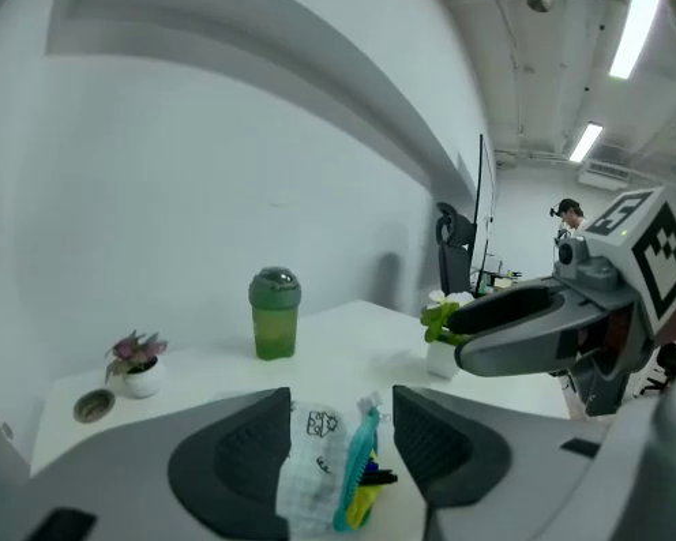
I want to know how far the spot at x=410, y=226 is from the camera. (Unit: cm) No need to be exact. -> 111
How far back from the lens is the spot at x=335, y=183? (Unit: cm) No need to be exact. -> 65
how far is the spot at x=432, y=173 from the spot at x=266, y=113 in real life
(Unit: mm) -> 1138
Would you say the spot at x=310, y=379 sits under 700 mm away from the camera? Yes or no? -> Yes.
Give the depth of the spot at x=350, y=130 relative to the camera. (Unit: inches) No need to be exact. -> 26
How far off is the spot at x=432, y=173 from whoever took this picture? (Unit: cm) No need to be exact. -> 122
